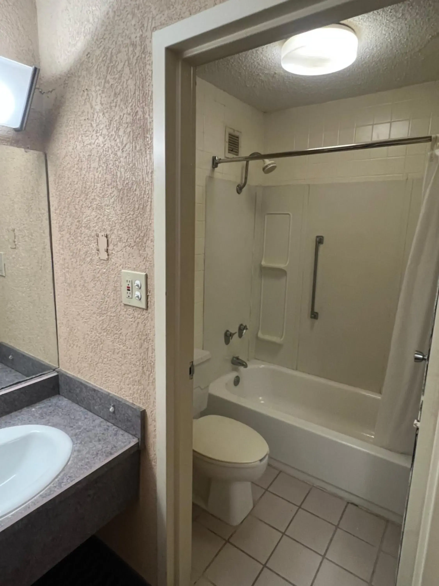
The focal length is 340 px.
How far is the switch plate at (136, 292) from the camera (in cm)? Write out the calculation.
Edges: (134, 271), (134, 307)
Real span ≈ 11.9 cm
Span in pixels = 307 − 271 = 36 px
Distance = focal length × real span / span in pixels = 340 × 11.9 / 36 = 112.4 cm
